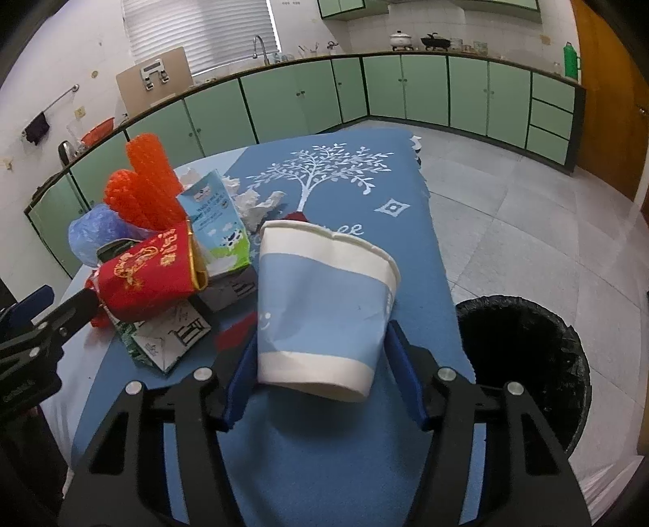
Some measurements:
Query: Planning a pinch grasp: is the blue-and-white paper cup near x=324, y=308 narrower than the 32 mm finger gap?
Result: No.
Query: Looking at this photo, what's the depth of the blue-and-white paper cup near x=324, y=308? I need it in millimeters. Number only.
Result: 101
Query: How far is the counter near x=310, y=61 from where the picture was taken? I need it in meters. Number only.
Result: 1.562
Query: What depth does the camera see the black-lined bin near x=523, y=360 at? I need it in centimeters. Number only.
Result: 34.2
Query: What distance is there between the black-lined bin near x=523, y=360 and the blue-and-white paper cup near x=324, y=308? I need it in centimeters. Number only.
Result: 48.5
